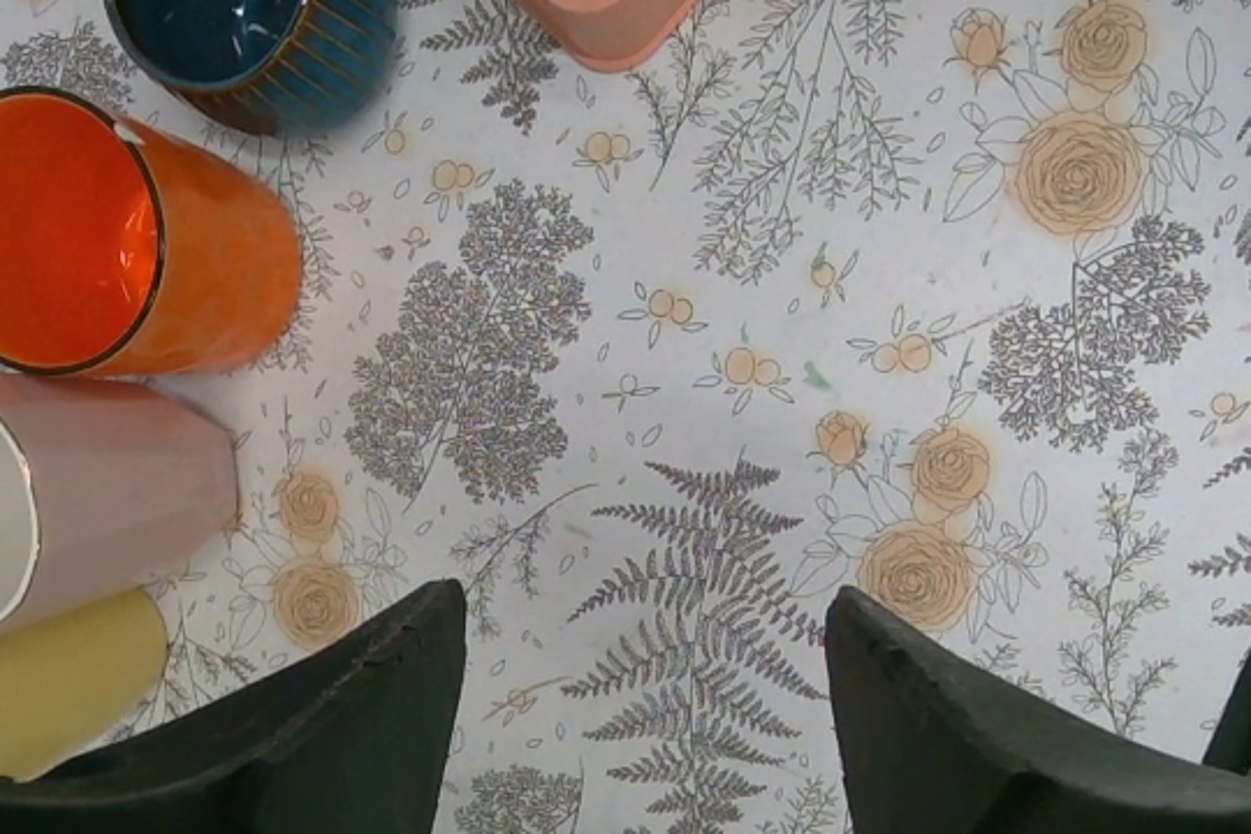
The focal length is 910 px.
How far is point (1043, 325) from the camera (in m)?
0.306
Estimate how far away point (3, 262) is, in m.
0.307
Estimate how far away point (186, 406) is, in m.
0.370
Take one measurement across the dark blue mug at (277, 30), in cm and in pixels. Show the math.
Real size ≈ 8.9 cm
Opposite edges: (114, 30), (394, 30)
Apparent size = 394 - 114 = 280 px
